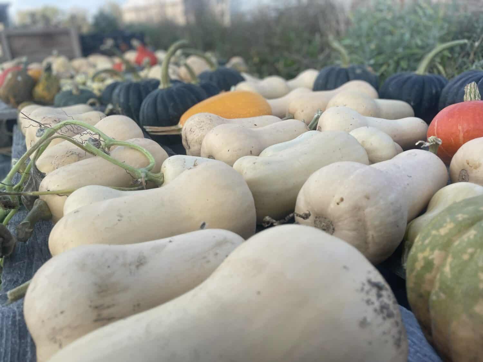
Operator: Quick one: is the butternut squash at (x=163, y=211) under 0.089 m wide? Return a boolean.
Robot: false
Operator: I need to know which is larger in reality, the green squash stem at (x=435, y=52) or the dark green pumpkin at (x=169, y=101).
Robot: dark green pumpkin
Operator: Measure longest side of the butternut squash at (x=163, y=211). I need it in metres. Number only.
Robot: 0.26
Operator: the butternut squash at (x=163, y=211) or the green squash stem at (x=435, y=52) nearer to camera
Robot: butternut squash
